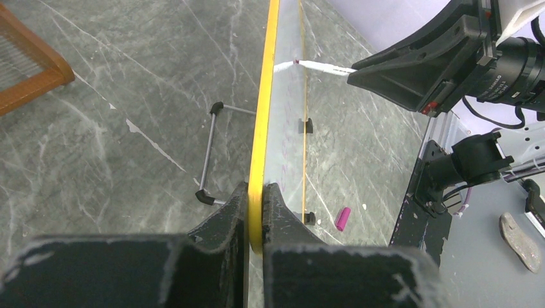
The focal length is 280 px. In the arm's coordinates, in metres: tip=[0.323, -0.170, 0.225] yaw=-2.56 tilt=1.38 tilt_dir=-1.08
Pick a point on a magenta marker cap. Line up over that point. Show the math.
Magenta marker cap: at (345, 212)
Spot straight below the gripper: (260, 188)
Gap right in the picture ~ 0.249 m
Gap up in the picture ~ 0.073 m, after correcting for the viewing angle (in raw pixels, the point is below the landing spot)
Picture right, in the arm's axes = (cos(yaw), sin(yaw)) = (cos(-2.56), sin(-2.56)) = (-0.836, -0.549)
Picture up, in the arm's axes = (-sin(yaw), cos(yaw)) = (0.549, -0.836)
Move = gap right * picture right + gap up * picture up = 0.249 * (-0.836, -0.549) + 0.073 * (0.549, -0.836) = (-0.168, -0.198) m
Target = tip + move = (0.323, -0.170) + (-0.168, -0.198) = (0.155, -0.368) m
Distance to move = sqrt((-0.168)**2 + (-0.198)**2) = 0.260 m
Lined up before moving (within 0.02 m)? 0.260 >= 0.02, so no
